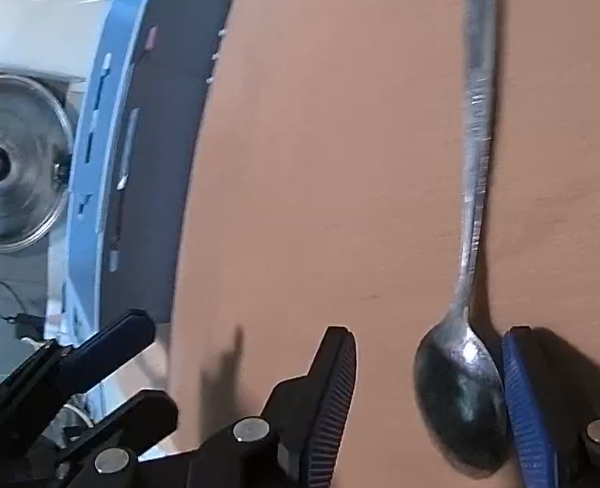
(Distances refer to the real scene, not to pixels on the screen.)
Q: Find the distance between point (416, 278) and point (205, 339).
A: 17.3 cm
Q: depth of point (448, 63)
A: 13.5 cm
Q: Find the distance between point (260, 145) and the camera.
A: 22.9 cm
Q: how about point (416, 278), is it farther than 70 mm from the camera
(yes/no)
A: yes
